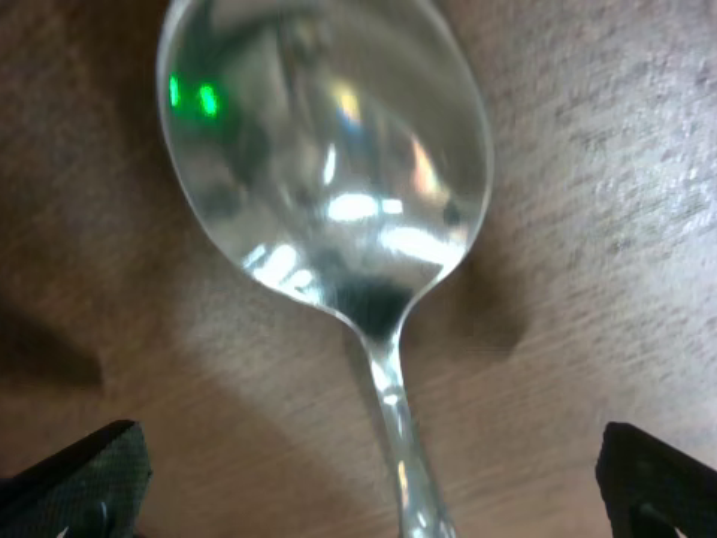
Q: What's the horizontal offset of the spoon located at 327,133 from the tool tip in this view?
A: 0.005 m to the left.
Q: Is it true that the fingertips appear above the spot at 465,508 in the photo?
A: Yes.
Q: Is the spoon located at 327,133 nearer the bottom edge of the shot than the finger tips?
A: No.
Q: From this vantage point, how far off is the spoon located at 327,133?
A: About 0.069 m.
